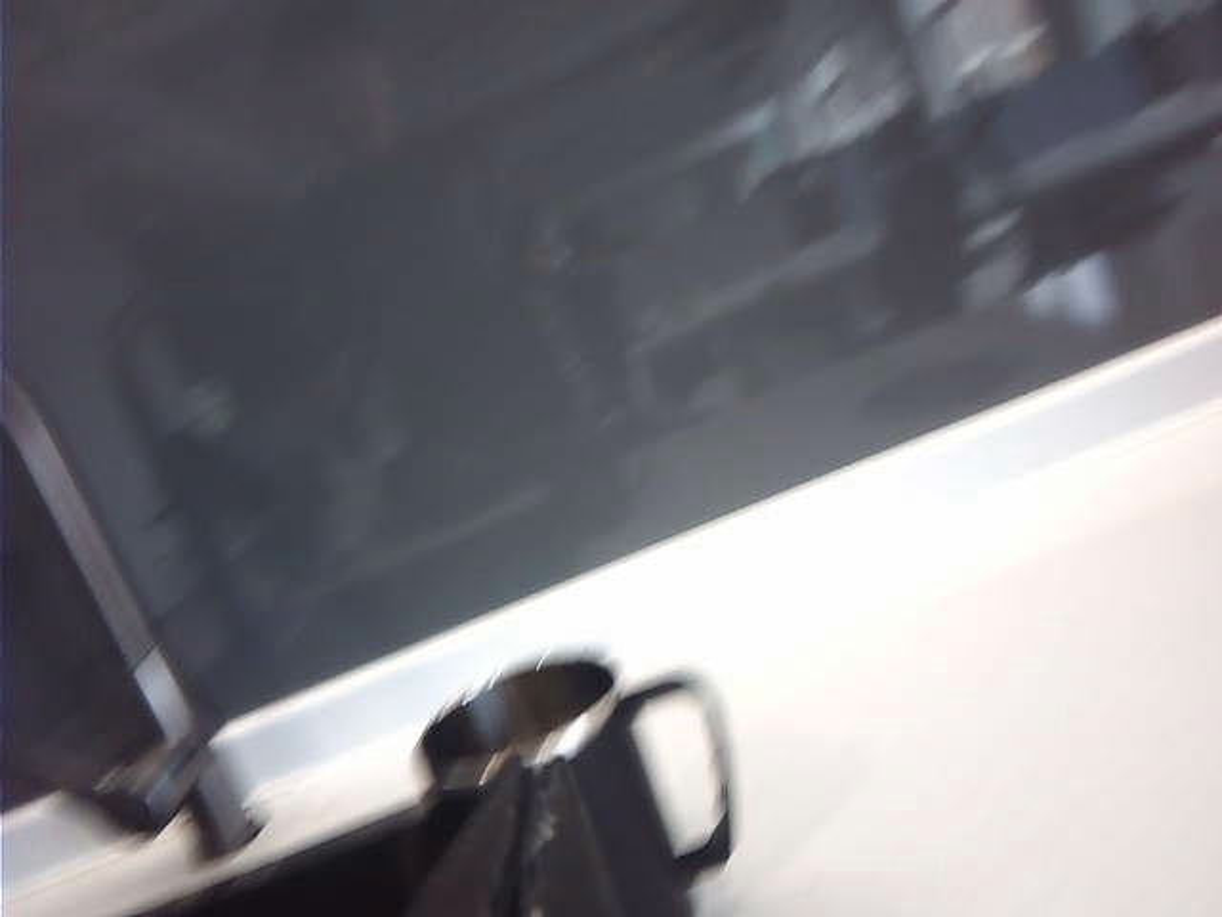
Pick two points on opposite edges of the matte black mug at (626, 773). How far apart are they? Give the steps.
Physical size ≈ 11.8 cm
Endpoints: (490, 685), (730, 842)
Apparent size = √((730 − 490)² + (842 − 685)²) = 287 px
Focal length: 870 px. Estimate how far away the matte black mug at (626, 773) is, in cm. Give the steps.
Depth = focal length × physical size / apparent size = 870 × 11.8 / 287 = 35.8 cm
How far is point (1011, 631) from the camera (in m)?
0.469
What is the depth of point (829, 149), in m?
0.609
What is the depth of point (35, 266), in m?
0.594
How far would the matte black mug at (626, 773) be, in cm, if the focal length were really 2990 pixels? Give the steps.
Depth = focal length × physical size / apparent size = 2990 × 11.8 / 287 = 122.9 cm
